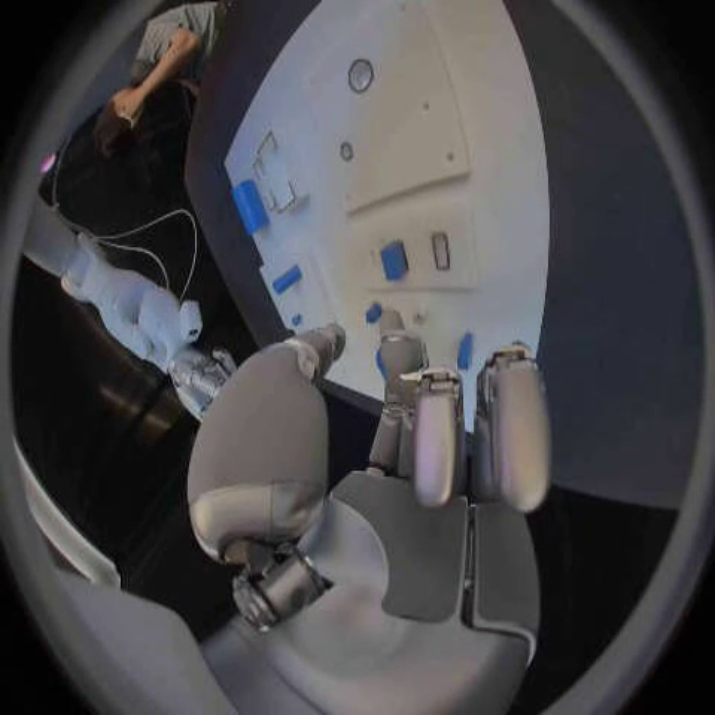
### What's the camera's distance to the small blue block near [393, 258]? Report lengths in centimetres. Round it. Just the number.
15

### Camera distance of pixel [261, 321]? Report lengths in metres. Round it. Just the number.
0.47

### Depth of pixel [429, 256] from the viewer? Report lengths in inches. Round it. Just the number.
6

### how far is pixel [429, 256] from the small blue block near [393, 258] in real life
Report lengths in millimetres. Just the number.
29

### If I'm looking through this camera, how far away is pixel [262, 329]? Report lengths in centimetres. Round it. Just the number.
50

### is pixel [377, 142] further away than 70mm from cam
yes

